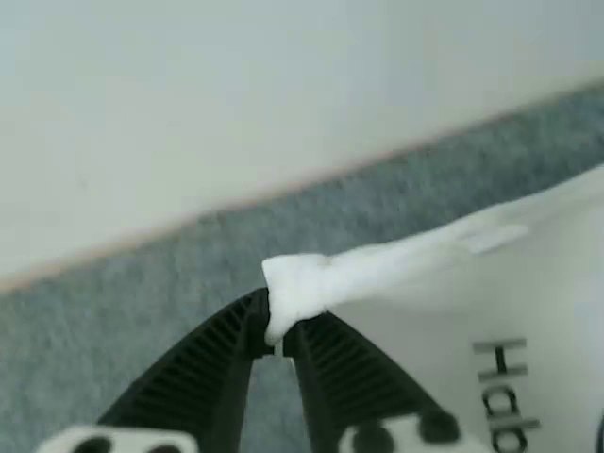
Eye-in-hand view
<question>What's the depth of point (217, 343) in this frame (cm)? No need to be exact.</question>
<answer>It's 10 centimetres away.</answer>
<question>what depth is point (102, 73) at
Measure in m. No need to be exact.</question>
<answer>Approximately 0.20 metres.</answer>
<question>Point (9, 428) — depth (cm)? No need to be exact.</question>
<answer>About 25 centimetres.</answer>
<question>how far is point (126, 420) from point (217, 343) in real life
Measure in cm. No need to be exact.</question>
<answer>Roughly 3 centimetres in a straight line.</answer>
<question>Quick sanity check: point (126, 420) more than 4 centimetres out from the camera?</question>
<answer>Yes</answer>
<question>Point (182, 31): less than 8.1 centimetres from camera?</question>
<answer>No</answer>
